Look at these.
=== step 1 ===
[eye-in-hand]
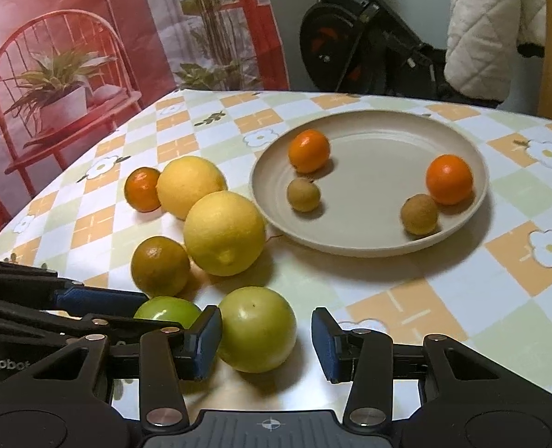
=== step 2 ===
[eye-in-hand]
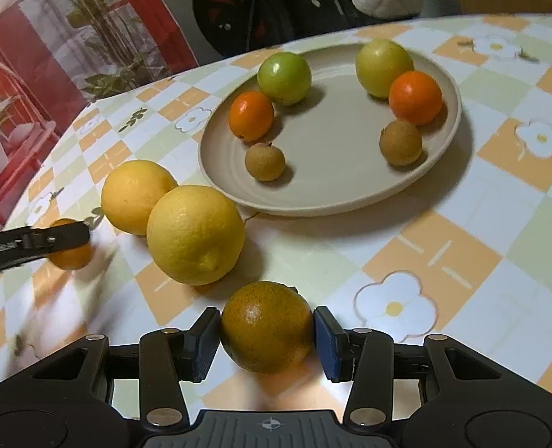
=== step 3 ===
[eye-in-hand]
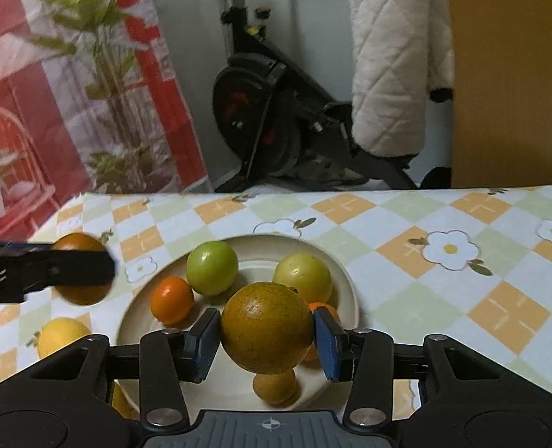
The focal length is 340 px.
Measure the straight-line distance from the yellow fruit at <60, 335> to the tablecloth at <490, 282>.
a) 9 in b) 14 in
b
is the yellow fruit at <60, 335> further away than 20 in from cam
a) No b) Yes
a
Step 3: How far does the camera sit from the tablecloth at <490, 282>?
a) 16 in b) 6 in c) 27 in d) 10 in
d
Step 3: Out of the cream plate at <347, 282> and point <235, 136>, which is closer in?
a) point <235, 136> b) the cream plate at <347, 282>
b
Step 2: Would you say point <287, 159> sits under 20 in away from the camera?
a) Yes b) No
a
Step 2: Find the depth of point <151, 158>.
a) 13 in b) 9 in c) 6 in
a
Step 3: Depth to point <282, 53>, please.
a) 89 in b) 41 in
b
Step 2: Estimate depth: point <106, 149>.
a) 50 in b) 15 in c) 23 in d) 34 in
b
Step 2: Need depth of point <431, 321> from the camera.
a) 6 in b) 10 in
a
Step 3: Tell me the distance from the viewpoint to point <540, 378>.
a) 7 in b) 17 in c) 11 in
a
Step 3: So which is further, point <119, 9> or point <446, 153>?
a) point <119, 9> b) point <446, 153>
b
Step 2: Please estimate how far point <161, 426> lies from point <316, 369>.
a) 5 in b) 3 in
a
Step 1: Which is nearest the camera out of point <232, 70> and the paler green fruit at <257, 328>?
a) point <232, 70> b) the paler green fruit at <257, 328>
b
